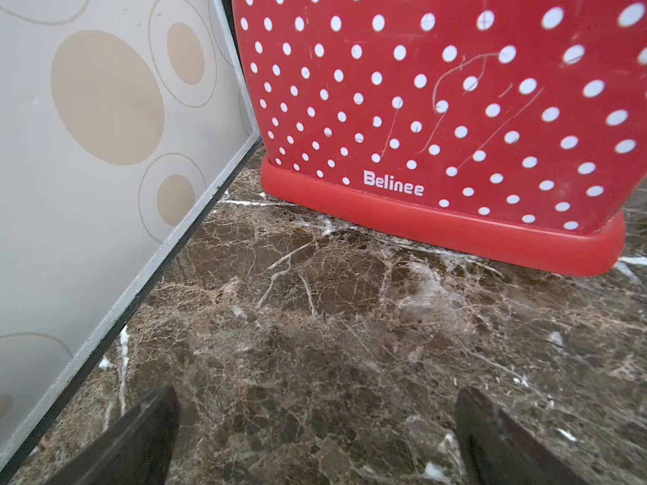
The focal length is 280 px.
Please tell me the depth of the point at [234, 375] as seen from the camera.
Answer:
The camera is 18.4 centimeters from the point at [234, 375].
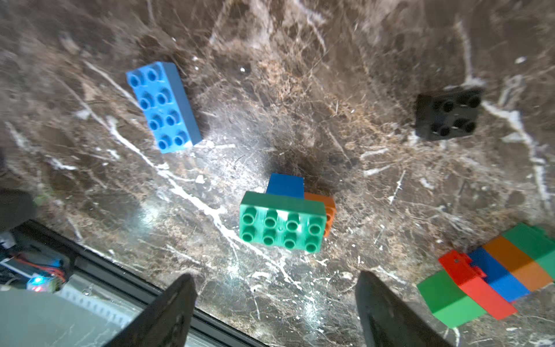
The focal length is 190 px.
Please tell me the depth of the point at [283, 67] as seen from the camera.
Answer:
The camera is 15.6 centimeters from the point at [283, 67].
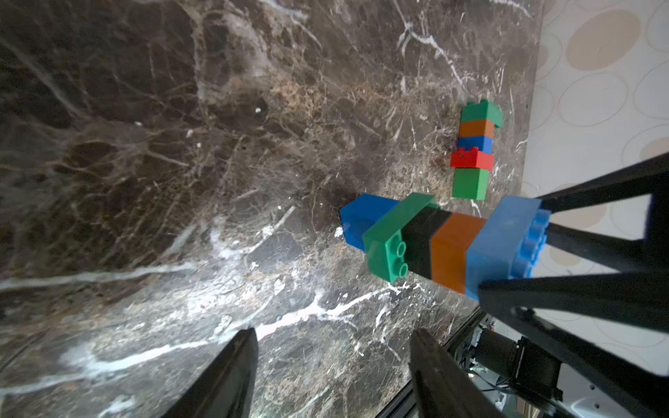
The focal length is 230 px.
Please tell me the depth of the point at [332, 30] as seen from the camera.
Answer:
The camera is 16.8 centimeters from the point at [332, 30].
